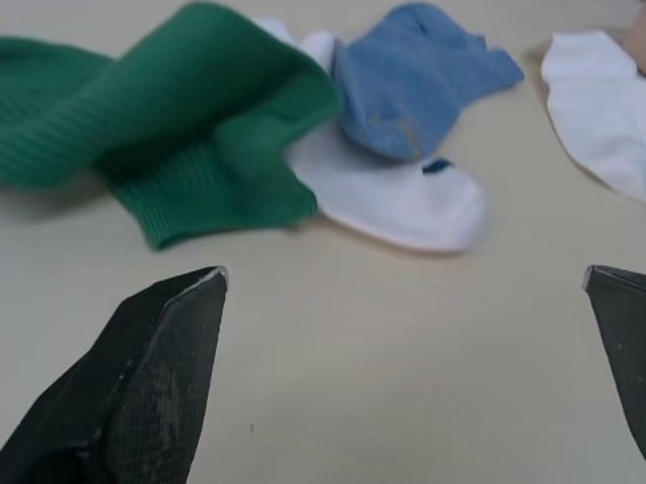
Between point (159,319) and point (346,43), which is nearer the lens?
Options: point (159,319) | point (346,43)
point (159,319)
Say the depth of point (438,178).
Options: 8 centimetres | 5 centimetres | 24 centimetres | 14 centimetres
24 centimetres
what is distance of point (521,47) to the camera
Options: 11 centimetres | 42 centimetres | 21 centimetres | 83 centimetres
42 centimetres
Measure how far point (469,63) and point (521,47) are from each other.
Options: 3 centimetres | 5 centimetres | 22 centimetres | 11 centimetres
11 centimetres
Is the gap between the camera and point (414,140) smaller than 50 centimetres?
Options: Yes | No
Yes
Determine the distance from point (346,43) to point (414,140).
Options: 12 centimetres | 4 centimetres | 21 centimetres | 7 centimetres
12 centimetres
